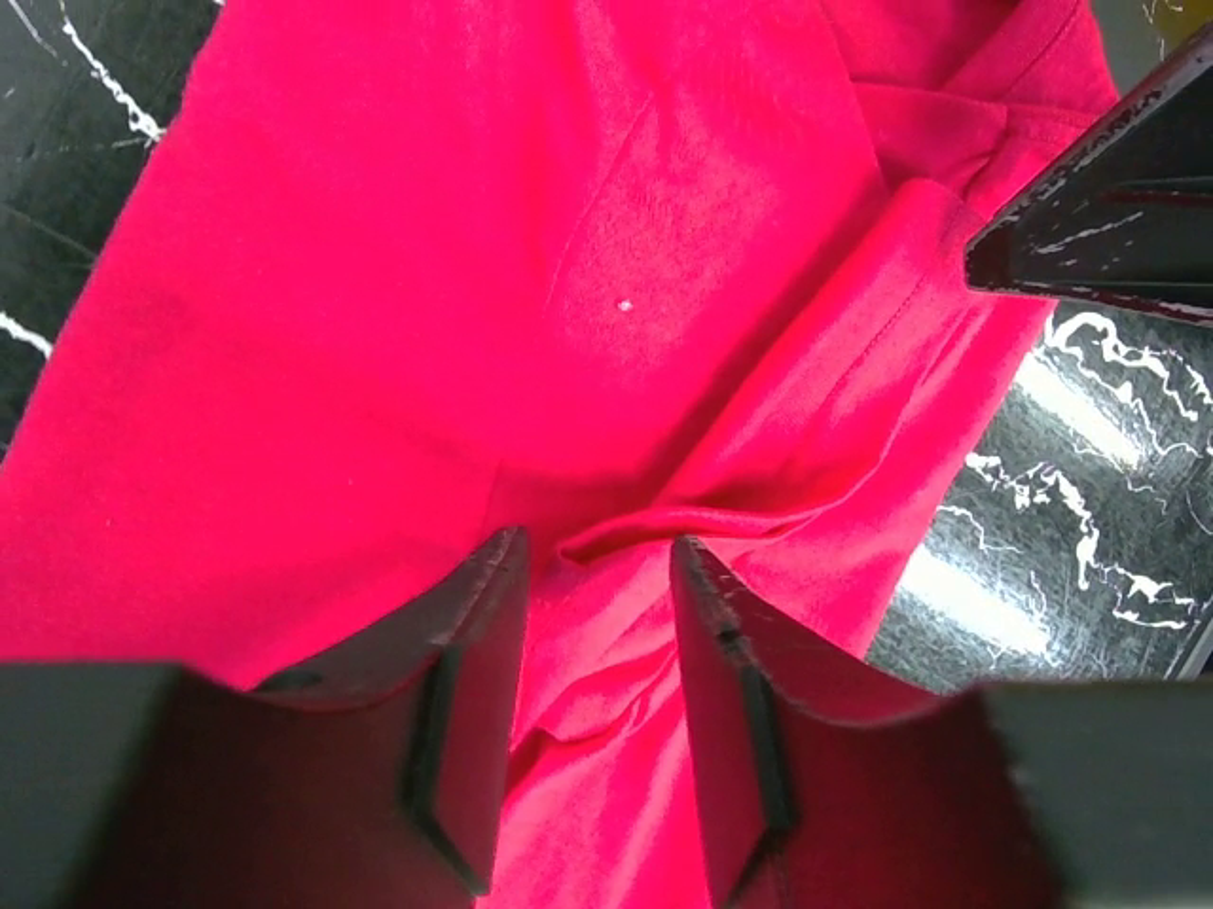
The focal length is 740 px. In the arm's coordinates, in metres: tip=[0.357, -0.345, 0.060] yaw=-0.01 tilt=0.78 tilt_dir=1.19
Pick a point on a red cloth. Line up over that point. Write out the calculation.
Red cloth: pixel (588, 273)
Spot straight below the gripper: (575, 537)
Gap right in the image: about 0.007 m
Gap up in the image: about 0.058 m
Image right, in the arm's axes = (cos(yaw), sin(yaw)) = (cos(-0.01), sin(-0.01)) = (1.000, -0.010)
Image up, in the arm's axes = (-sin(yaw), cos(yaw)) = (0.010, 1.000)
Move = gap right * image right + gap up * image up = 0.007 * (1.000, -0.010) + 0.058 * (0.010, 1.000) = (0.008, 0.058) m
Target = tip + move = (0.357, -0.345) + (0.008, 0.058) = (0.365, -0.287) m
Length of the move = sqrt(0.008^2 + 0.058^2) = 0.059 m
Already lined up (within 0.02 m)? 0.059 >= 0.02, so no
